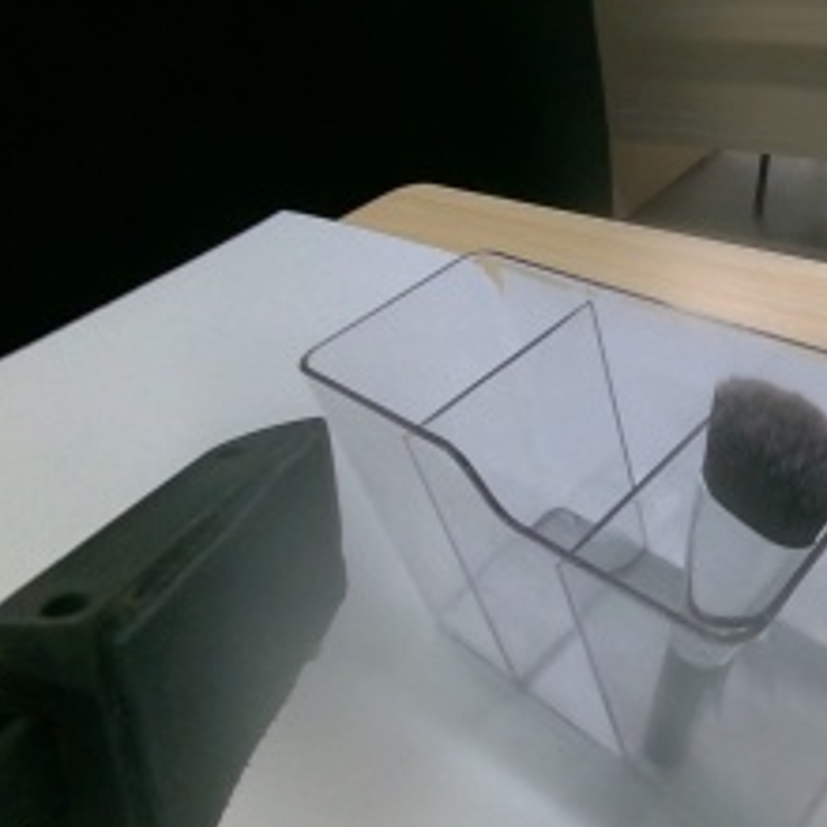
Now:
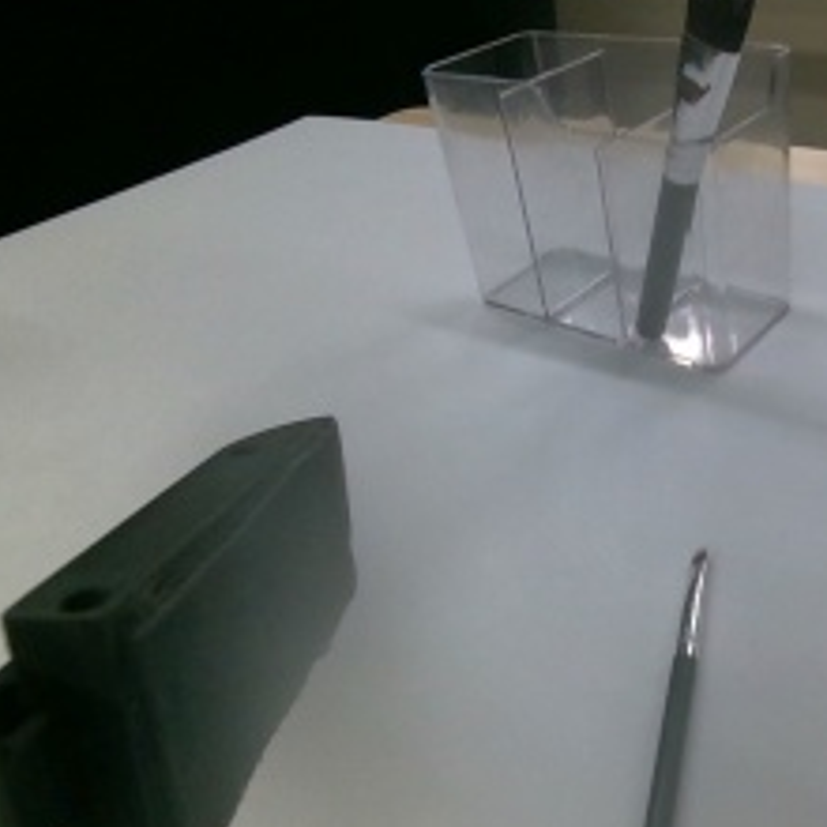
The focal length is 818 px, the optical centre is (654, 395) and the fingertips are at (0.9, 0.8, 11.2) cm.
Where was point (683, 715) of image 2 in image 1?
out of view
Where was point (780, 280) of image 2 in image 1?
out of view
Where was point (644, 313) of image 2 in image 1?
[653, 745]
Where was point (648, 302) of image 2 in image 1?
[657, 739]
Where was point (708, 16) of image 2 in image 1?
[750, 492]
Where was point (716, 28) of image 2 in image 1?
[765, 510]
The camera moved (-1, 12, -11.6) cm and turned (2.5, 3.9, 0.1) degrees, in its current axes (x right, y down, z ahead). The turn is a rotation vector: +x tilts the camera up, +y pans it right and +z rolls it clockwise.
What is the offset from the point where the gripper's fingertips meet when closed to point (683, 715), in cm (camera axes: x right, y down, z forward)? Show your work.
In image 1: out of view, so can't triangulate
Depth by eye ~ 18.6 cm
Right of the camera = (x - centre x) * depth / focal length = (683 - 654) * 18.6 / 818 = 0.7 cm
Down from the camera = (y - centre y) * depth / focal length = (715 - 395) * 18.6 / 818 = 7.3 cm
Offset = (right, down, depth) - fingertips = (0.7, 7.3, 18.6) - (0.9, 0.8, 11.2) = (-0.2, 6.5, 7.4) cm
Is that point where the fingertips would close? no
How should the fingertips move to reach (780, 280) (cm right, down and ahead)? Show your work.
In image 1: out of view, so can't triangulate
Depth by eye ~ 31.1 cm
Right of the camera = (x - centre x) * depth / focal length = (780 - 654) * 31.1 / 818 = 4.8 cm
Down from the camera = (y - centre y) * depth / focal length = (280 - 395) * 31.1 / 818 = -4.4 cm
Offset = (right, down, depth) - fingertips = (4.8, -4.4, 31.1) - (0.9, 0.8, 11.2) = (3.9, -5.2, 19.9) cm
Is that point where the fingertips would close? no
